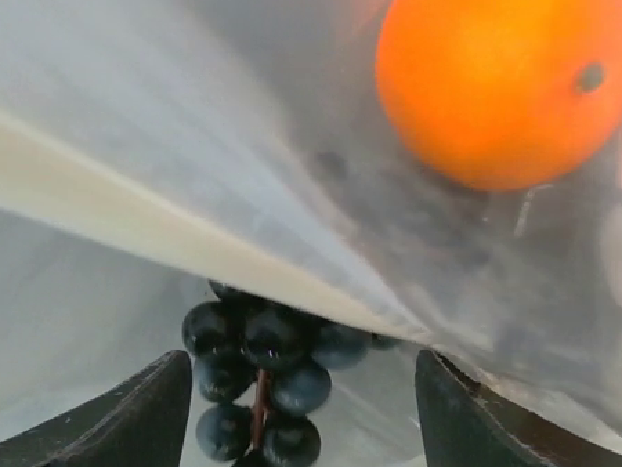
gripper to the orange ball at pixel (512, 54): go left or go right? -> It's right for the orange ball at pixel (512, 54).
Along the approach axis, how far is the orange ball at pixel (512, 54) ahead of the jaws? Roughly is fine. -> About 2 inches along the axis.
